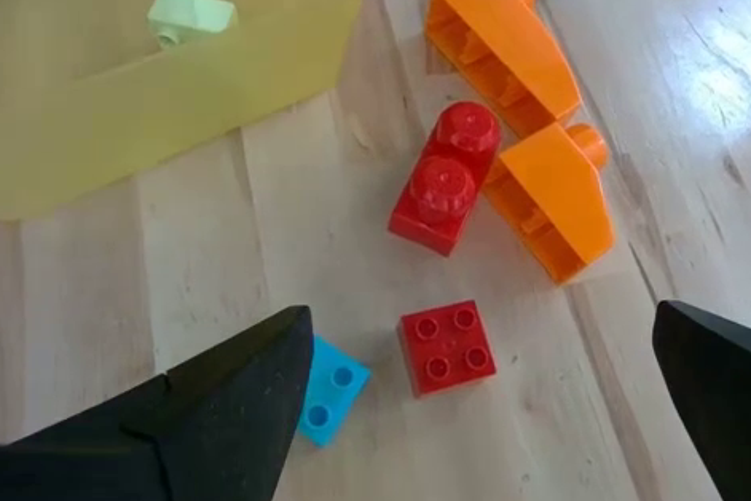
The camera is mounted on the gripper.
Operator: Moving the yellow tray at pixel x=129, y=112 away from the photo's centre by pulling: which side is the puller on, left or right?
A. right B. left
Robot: B.
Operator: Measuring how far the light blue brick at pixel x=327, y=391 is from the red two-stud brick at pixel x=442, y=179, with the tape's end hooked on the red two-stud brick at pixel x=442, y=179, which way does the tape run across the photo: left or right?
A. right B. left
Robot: B.
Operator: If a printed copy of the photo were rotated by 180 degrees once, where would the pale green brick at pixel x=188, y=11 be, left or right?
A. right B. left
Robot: A.
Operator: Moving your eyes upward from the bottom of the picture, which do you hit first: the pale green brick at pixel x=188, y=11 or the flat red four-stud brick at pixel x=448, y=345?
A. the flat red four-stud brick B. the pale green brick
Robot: A.
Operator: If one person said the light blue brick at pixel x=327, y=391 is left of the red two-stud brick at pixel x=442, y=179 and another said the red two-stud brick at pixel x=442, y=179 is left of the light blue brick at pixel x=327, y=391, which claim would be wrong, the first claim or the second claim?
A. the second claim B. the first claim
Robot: A.
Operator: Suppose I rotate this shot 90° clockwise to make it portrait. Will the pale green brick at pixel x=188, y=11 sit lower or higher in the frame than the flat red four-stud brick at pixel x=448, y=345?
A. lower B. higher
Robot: B.
